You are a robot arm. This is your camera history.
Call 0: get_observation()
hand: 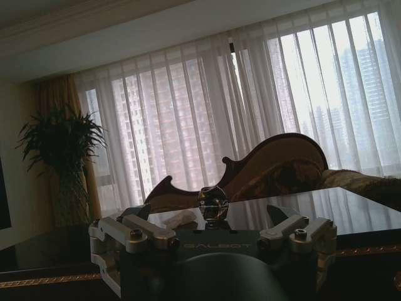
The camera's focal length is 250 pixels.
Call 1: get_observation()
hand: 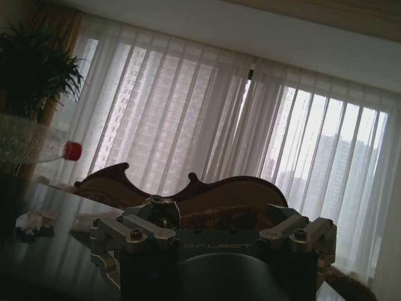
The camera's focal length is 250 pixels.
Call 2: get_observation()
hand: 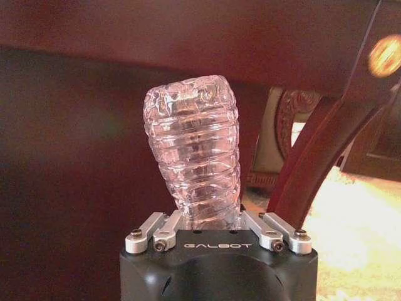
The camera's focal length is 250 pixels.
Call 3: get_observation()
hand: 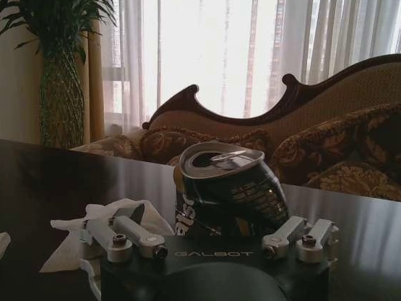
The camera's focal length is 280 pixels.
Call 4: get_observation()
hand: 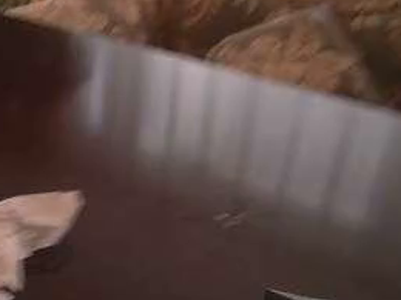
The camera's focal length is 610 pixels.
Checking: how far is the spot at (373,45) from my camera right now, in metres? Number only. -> 1.47
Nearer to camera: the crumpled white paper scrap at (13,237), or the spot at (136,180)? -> crumpled white paper scrap at (13,237)
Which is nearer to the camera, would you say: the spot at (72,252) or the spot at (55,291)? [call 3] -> spot at (55,291)
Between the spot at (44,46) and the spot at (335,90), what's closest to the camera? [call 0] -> spot at (44,46)
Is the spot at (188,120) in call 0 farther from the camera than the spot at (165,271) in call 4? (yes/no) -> yes
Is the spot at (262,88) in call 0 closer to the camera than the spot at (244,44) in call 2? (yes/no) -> no
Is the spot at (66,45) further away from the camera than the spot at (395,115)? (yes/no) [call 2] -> no
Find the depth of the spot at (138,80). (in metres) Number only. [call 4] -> 0.53
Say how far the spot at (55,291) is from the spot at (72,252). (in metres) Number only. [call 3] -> 0.04
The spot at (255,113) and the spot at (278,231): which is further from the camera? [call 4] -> spot at (255,113)
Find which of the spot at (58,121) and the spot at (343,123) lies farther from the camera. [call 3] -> spot at (58,121)
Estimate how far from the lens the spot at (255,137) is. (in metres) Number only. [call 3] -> 1.44
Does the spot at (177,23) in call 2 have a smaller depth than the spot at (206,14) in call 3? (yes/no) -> yes
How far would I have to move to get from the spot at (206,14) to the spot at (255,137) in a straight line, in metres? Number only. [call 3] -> 1.23
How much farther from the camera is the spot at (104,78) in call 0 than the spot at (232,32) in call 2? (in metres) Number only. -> 2.76
